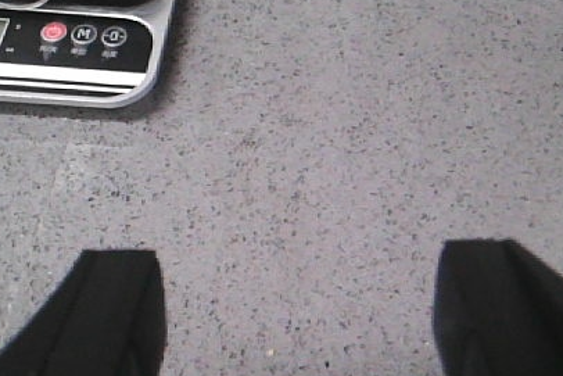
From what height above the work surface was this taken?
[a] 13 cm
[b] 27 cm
[b] 27 cm
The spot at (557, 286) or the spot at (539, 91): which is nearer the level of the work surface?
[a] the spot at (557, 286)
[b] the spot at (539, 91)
[b] the spot at (539, 91)
